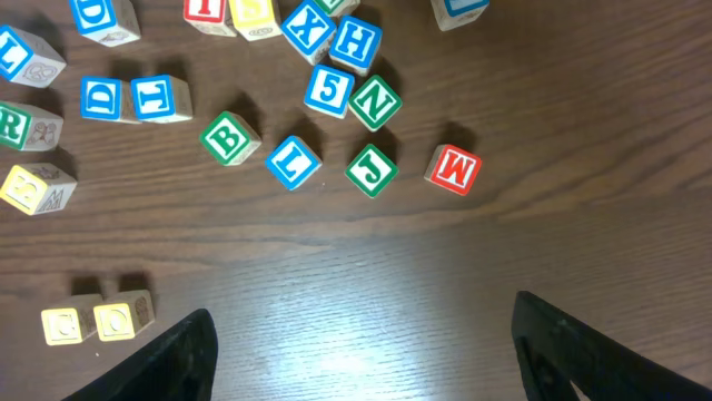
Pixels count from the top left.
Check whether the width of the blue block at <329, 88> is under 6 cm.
Yep.

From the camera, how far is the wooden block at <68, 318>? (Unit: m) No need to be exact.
0.29 m.

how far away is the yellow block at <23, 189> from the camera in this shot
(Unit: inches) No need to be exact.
11 in.

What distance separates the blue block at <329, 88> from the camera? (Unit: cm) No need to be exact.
26 cm.

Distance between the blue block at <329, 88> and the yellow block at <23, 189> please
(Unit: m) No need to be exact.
0.25 m.

